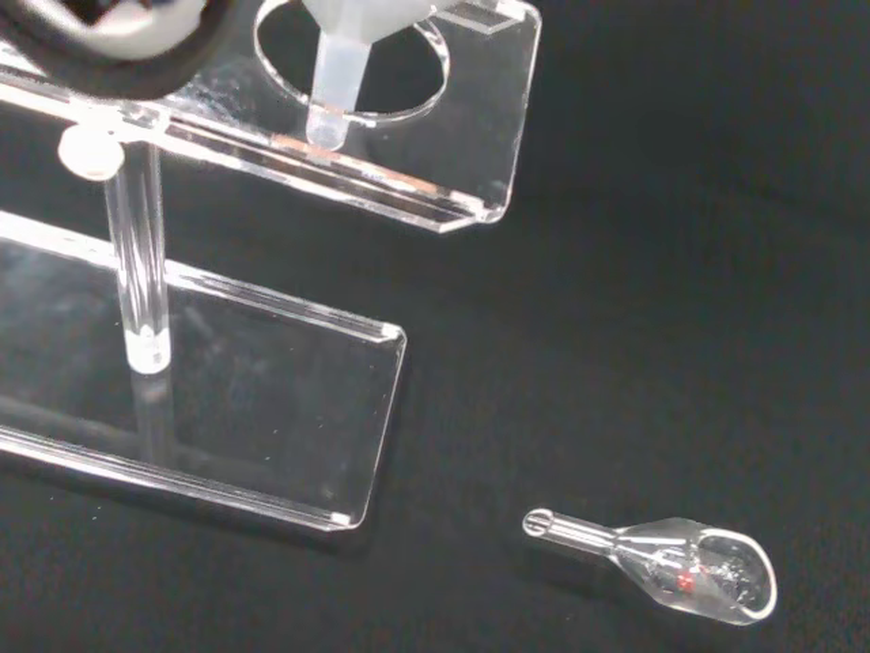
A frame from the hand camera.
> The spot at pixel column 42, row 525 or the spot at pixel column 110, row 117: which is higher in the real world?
The spot at pixel column 110, row 117
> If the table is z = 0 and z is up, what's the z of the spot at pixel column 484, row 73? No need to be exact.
7 in
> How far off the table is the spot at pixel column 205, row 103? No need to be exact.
7 in
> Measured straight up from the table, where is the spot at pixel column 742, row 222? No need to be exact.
0 in
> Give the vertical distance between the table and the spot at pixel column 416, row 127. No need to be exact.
7 in
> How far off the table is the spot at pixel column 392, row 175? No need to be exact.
7 in
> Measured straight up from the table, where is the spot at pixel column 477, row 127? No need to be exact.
7 in
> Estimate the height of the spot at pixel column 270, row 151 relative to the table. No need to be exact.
7 in
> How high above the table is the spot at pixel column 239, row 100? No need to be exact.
7 in
